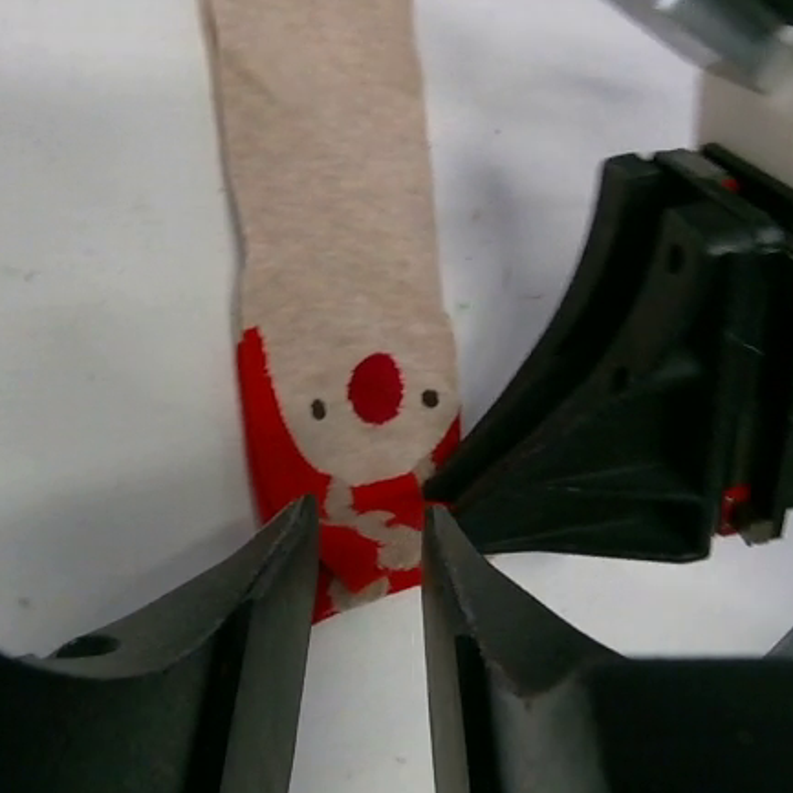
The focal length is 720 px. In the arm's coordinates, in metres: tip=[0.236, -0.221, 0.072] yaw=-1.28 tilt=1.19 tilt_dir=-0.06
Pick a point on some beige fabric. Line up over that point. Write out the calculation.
Beige fabric: at (315, 66)
Where the gripper would land: (228, 526)
Gap right in the picture ≈ 0.015 m
Gap up in the picture ≈ 0.141 m
Picture right, in the arm's axes = (cos(yaw), sin(yaw)) = (cos(-1.28), sin(-1.28)) = (0.287, -0.958)
Picture up, in the arm's axes = (-sin(yaw), cos(yaw)) = (0.958, 0.287)
Move = gap right × picture right + gap up × picture up = 0.015 × (0.287, -0.958) + 0.141 × (0.958, 0.287) = (0.139, 0.026) m
Target = tip + move = (0.236, -0.221) + (0.139, 0.026) = (0.375, -0.195) m
Distance to move = √(0.139² + 0.026²) = 0.141 m
Lined up already (within 0.02 m)? 0.141 ≥ 0.02, so no
